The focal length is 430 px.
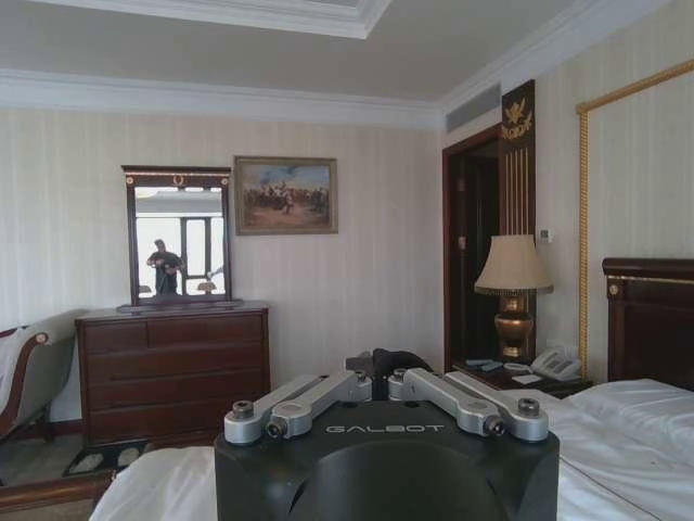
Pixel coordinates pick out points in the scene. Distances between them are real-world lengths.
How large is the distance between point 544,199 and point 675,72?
88.0cm

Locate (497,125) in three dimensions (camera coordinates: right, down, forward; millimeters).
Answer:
(1018, -970, 2933)

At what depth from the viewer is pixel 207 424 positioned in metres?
2.808

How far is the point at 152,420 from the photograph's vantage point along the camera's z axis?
2.714 metres

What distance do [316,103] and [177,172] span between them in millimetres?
1209

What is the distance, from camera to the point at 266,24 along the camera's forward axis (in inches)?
91.90

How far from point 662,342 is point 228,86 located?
310.8 centimetres

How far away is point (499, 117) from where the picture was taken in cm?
293.6

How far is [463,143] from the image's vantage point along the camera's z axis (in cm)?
334.1

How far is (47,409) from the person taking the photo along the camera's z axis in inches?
115.97

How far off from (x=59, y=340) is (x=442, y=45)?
112.51 inches

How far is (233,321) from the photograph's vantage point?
9.316 ft

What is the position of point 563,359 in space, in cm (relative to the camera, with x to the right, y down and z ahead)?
(108.3, 47.2, 215.4)

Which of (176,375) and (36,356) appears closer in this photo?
(36,356)

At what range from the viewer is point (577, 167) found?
2283 millimetres

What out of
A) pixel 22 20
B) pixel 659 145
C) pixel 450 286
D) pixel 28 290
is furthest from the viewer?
pixel 450 286

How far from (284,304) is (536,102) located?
2.260m

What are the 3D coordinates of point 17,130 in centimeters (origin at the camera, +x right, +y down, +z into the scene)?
(-224.7, -92.0, 287.7)

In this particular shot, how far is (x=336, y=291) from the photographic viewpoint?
3537 millimetres

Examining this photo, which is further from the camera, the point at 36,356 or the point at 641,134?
the point at 36,356

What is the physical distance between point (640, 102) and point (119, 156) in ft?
10.420

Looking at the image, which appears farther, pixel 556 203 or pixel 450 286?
pixel 450 286

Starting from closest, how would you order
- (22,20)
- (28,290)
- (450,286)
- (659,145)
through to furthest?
(659,145) → (22,20) → (28,290) → (450,286)
